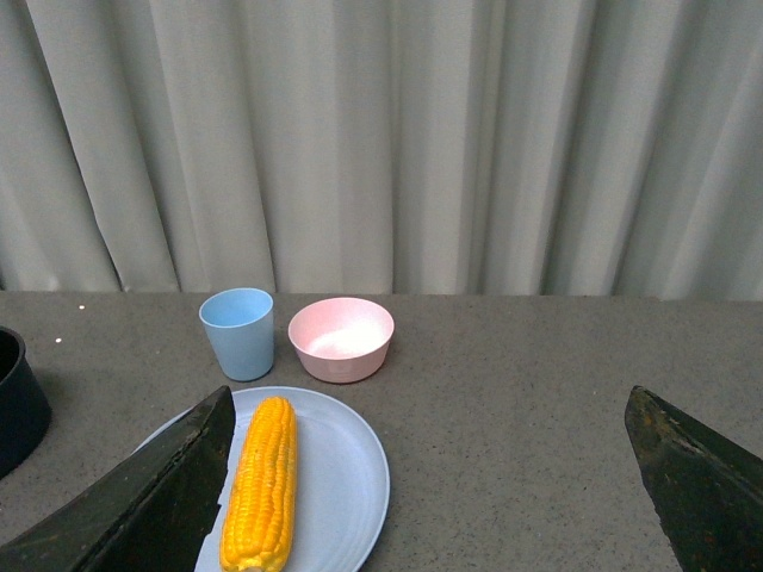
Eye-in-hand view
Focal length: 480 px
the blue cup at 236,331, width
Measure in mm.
68 millimetres
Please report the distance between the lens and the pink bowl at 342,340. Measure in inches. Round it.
The depth is 23 inches.
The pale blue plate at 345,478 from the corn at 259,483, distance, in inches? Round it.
It comes to 3 inches.
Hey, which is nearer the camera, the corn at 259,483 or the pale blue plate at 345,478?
Looks like the corn.
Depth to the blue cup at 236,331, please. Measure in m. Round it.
Estimated at 0.48 metres.
